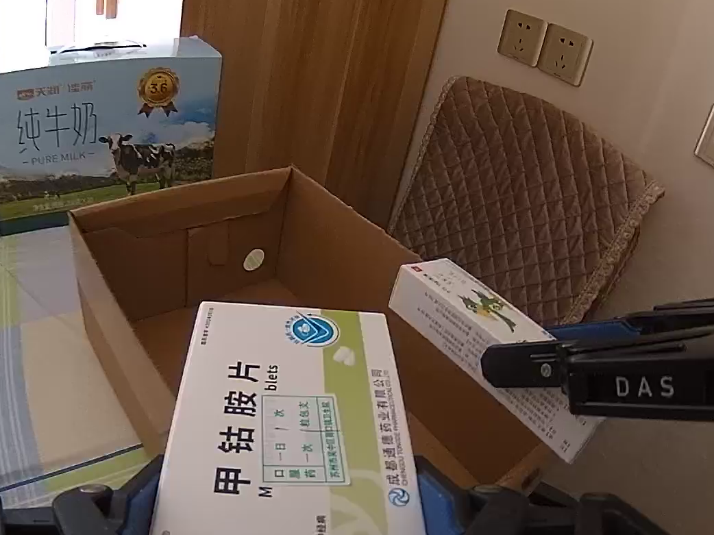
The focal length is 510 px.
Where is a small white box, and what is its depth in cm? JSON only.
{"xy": [288, 496], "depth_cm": 12.5}
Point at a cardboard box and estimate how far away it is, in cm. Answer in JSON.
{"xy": [105, 122], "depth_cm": 50.5}
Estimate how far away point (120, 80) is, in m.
0.48
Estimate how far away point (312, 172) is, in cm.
88.7
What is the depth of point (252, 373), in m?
0.16
